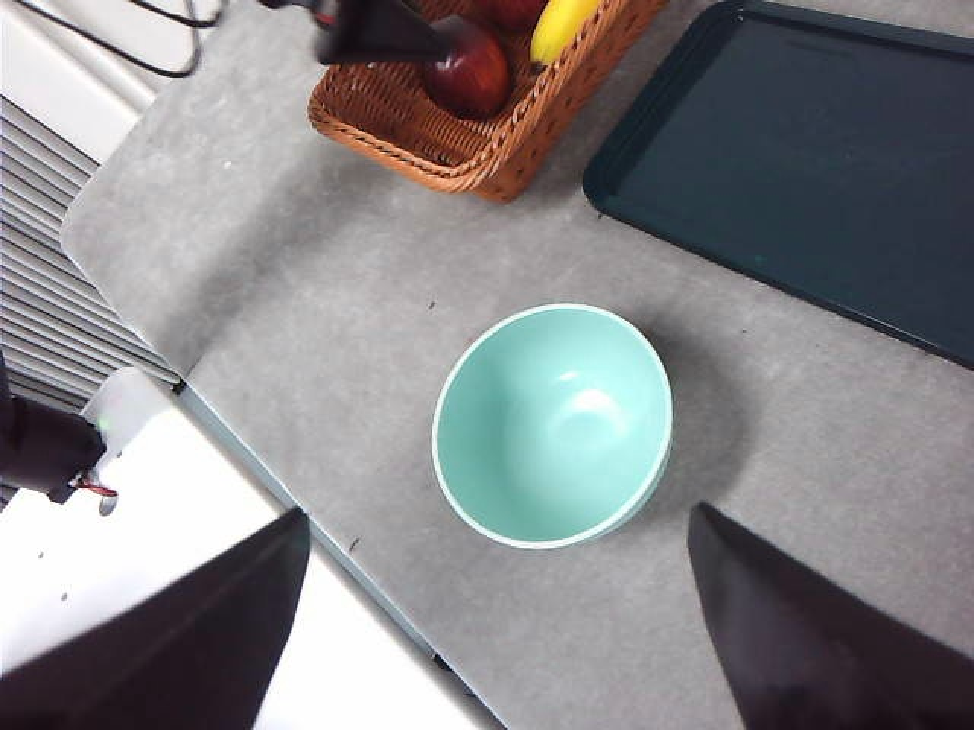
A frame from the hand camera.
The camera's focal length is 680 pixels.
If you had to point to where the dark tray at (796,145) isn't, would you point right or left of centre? left
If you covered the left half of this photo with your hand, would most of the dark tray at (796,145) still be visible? yes
